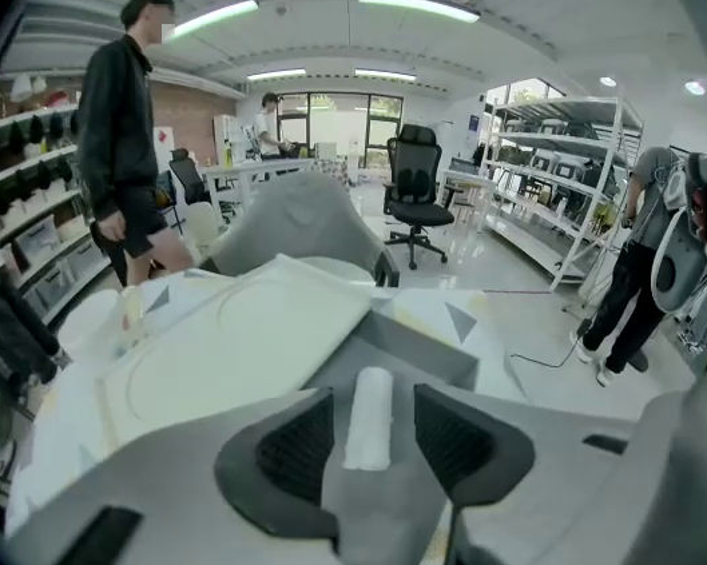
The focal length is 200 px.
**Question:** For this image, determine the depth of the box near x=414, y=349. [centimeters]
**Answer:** 20 cm.

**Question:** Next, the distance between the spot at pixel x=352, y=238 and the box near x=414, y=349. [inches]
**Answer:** 19 in.

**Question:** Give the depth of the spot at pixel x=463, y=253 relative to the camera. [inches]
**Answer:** 80 in.

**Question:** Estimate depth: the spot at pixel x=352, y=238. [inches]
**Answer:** 25 in.

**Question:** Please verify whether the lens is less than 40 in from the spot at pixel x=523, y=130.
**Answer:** No.

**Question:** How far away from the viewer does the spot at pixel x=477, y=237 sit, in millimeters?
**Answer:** 2455 mm.

